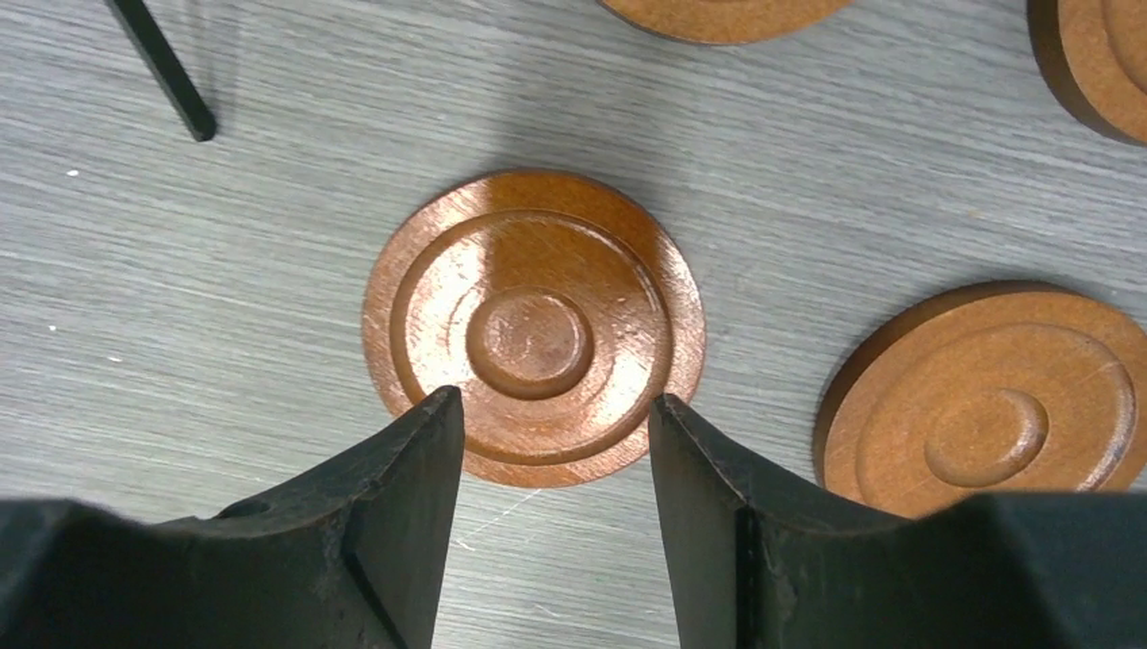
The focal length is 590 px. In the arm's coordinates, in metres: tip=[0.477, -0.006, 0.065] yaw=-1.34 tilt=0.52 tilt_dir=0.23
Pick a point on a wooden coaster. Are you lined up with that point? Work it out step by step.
Wooden coaster: at (1089, 33)
Spot straight below the gripper: (556, 341)
Gap right in the image ≈ 0.138 m
Gap up in the image ≈ 0.089 m
Image right, in the arm's axes = (cos(yaw), sin(yaw)) = (cos(-1.34), sin(-1.34)) = (0.229, -0.973)
Image up, in the arm's axes = (-sin(yaw), cos(yaw)) = (0.973, 0.229)
Move = gap right × image right + gap up × image up = 0.138 × (0.229, -0.973) + 0.089 × (0.973, 0.229) = (0.118, -0.114) m
Goal = tip + move = (0.477, -0.006) + (0.118, -0.114) = (0.595, -0.120) m
Distance to move = √(0.118² + (-0.114)²) = 0.164 m
Lined up (within 0.02 m)? 0.164 ≥ 0.02, so no
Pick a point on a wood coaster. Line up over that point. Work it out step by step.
Wood coaster: at (532, 307)
Spot straight below the gripper: (556, 341)
Gap right in the image ≈ -0.007 m
Gap up in the image ≈ 0.012 m
Image right, in the arm's axes = (cos(yaw), sin(yaw)) = (cos(-1.34), sin(-1.34)) = (0.229, -0.973)
Image up, in the arm's axes = (-sin(yaw), cos(yaw)) = (0.973, 0.229)
Move = gap right × image right + gap up × image up = -0.007 × (0.229, -0.973) + 0.012 × (0.973, 0.229) = (0.010, 0.010) m
Goal = tip + move = (0.477, -0.006) + (0.010, 0.010) = (0.487, 0.004) m
Distance to move = √(0.010² + 0.010²) = 0.014 m
Lined up before moving (within 0.02 m)? 0.014 < 0.02, so yes
